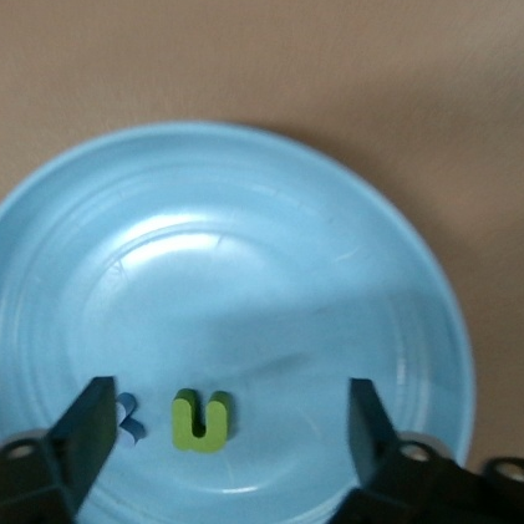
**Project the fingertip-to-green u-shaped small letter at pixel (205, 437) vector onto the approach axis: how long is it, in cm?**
3.0 cm.

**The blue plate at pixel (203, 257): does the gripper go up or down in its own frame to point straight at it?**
Up.

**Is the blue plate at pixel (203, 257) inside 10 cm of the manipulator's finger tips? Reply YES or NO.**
YES.

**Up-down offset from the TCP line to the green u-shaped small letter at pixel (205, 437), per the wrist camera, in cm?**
Down by 2.5 cm.

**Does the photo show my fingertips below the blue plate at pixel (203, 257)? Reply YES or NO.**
YES.

